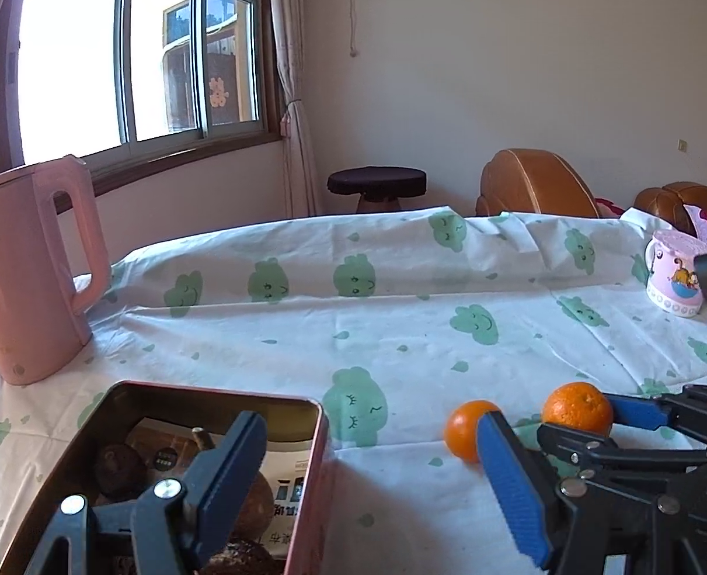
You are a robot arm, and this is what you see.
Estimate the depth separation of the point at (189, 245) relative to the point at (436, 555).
Close to 259 mm.

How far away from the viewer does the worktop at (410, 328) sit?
That's 312 mm.

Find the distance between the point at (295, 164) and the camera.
The depth is 2204 mm.

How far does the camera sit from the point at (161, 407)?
It's roughly 200 mm from the lens.

